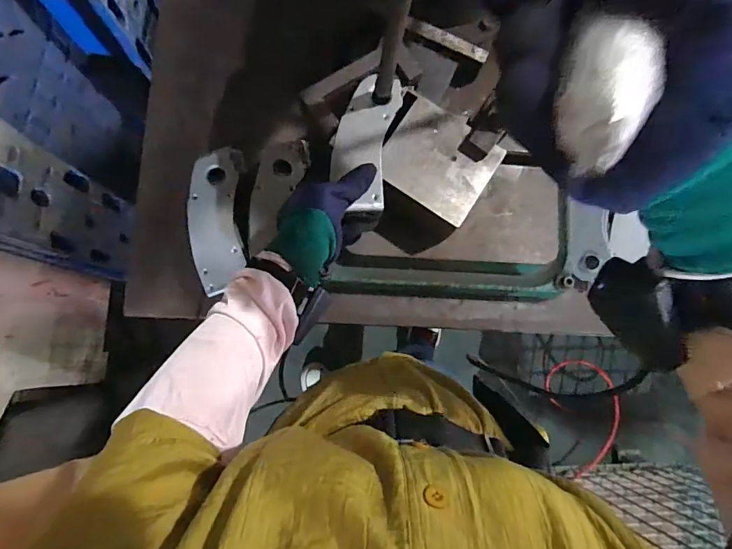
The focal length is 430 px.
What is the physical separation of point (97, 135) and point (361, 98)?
29.05 inches

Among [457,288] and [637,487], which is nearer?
[457,288]

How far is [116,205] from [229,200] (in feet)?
1.37

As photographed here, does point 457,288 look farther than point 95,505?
Yes

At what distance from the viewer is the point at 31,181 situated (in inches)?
24.21

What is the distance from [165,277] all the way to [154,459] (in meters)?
0.43

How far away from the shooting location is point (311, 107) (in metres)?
0.50

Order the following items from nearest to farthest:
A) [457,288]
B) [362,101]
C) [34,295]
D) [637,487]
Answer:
[362,101]
[457,288]
[34,295]
[637,487]

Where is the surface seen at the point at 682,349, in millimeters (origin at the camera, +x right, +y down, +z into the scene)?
(180, 43, 245)

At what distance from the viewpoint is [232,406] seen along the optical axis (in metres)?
0.37

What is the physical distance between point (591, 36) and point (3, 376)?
1.04 meters

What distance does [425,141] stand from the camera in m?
0.51

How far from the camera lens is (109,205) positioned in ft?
2.67

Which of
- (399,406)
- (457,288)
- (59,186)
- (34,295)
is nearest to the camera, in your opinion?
(399,406)

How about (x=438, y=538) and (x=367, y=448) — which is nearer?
(x=438, y=538)

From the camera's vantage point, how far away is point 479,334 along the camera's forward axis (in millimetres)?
1371

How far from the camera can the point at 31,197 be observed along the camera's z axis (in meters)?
0.62

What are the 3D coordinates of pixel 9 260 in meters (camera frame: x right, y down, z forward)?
(-0.686, -0.026, 0.831)

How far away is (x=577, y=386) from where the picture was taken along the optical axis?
1.35 metres

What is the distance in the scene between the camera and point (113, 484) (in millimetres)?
262

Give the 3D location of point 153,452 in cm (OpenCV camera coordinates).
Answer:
(-14.0, 11.7, 28.5)

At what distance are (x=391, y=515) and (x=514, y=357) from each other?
125.3 cm

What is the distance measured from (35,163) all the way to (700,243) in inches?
30.24
